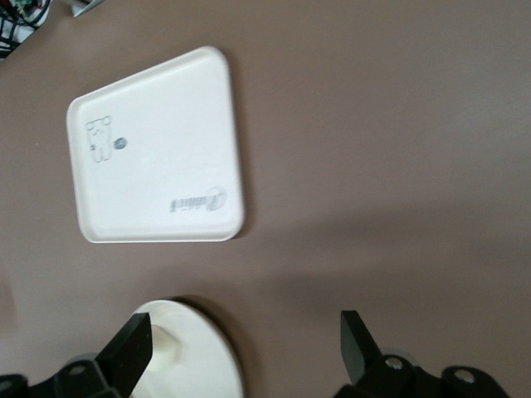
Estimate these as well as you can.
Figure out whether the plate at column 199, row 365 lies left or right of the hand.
left
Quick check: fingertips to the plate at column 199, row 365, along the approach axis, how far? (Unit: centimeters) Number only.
22.6
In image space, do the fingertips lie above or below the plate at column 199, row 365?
above
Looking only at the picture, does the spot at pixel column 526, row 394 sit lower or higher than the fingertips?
lower
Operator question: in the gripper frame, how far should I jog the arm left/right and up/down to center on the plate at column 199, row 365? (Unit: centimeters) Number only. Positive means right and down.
(-7.4, 17.9)
